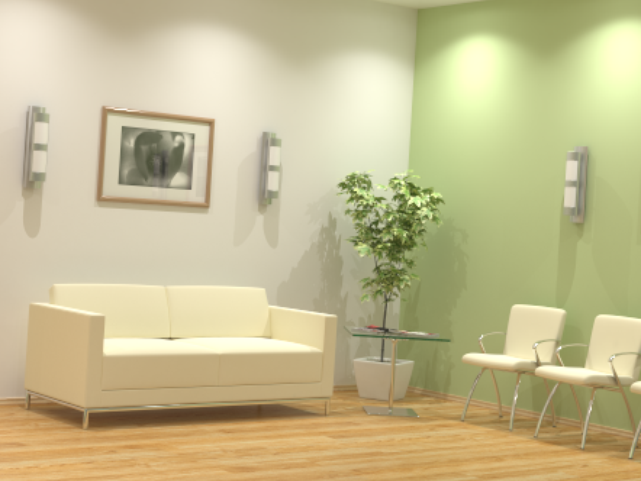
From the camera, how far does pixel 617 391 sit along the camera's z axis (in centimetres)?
900

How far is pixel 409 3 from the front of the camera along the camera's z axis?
36.3 feet

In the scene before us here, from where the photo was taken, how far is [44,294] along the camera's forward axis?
30.1 ft

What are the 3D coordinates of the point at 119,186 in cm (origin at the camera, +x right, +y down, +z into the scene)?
(-150, -40, 952)

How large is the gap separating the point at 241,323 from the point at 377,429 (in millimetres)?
1412

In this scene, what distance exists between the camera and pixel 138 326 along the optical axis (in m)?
9.20

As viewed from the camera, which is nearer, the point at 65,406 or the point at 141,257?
the point at 65,406

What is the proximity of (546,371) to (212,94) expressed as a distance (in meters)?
3.30

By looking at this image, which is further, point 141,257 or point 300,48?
point 300,48

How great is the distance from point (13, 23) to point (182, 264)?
225cm

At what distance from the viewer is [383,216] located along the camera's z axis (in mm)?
10478

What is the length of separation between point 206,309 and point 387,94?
9.08 feet

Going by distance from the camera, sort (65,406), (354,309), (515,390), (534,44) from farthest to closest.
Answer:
(354,309)
(534,44)
(515,390)
(65,406)

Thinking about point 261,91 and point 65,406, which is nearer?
point 65,406

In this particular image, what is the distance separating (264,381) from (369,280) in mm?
1922

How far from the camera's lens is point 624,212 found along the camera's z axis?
31.3ft

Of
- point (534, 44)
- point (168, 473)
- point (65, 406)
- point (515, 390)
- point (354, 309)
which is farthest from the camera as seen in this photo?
point (354, 309)

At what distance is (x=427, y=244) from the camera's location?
1113 cm

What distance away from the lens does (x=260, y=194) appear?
10.3m

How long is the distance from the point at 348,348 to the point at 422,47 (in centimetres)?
271

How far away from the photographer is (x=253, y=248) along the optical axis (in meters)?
10.3

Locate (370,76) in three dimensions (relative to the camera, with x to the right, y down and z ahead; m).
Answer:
(0.43, -1.41, 11.02)

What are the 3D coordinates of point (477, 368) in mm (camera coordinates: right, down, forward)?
(1285, 1049, 10621)
